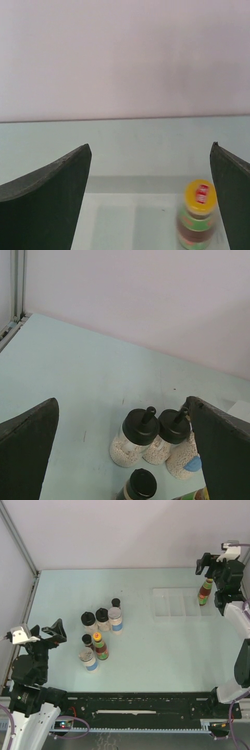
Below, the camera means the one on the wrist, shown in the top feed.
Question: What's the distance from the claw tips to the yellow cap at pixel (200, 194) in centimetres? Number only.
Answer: 9.7

